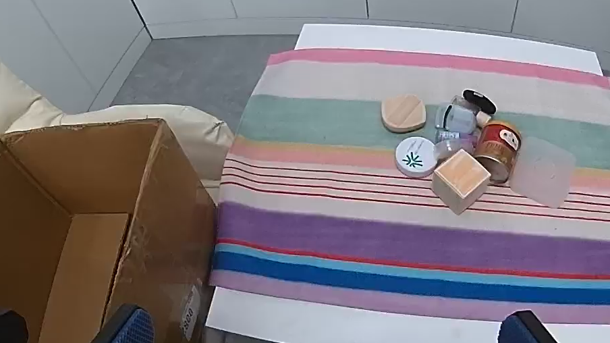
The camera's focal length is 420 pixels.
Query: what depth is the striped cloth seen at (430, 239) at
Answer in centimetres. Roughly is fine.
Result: 49 cm
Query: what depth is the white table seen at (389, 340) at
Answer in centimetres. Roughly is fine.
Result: 44 cm
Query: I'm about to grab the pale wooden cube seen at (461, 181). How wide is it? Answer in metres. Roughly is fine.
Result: 0.06 m
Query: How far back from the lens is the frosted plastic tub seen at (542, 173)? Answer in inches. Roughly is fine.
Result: 20 in
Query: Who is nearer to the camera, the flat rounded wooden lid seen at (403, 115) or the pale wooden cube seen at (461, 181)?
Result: the pale wooden cube
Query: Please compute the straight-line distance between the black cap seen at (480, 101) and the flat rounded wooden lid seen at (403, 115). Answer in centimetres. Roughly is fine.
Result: 11 cm
